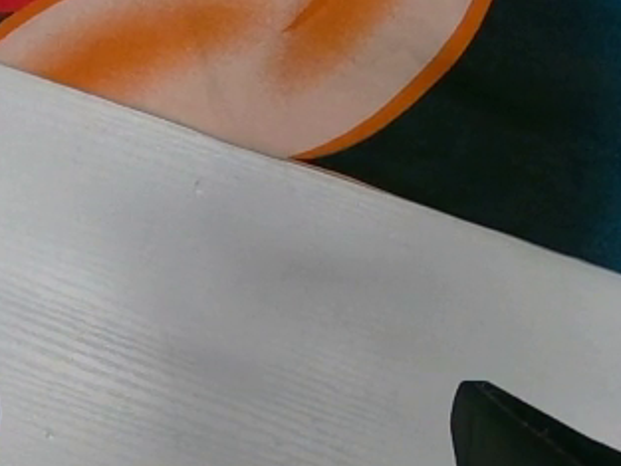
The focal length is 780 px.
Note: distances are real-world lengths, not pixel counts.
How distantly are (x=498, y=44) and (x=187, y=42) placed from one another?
0.096 meters

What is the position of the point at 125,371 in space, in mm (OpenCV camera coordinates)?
(-63, 47, 258)

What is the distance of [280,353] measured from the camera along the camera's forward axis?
0.857 feet

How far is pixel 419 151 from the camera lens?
255 mm

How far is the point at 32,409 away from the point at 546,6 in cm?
21.1

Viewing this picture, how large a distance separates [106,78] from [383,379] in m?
0.135

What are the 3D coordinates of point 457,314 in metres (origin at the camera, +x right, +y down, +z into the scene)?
(0.049, 0.028, 0.264)

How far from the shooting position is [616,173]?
0.844 feet

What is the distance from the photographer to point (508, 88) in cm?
25.2

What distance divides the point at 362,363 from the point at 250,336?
3.9cm

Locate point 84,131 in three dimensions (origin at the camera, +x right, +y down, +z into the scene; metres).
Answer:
(-0.073, -0.032, 0.249)

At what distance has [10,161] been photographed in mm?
249

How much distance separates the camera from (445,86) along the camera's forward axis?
0.824ft

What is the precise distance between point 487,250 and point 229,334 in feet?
0.296

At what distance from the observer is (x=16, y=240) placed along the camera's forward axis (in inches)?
9.89

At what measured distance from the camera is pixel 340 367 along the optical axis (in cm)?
26.3

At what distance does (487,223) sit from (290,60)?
0.082 metres

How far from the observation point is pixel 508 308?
0.869 ft
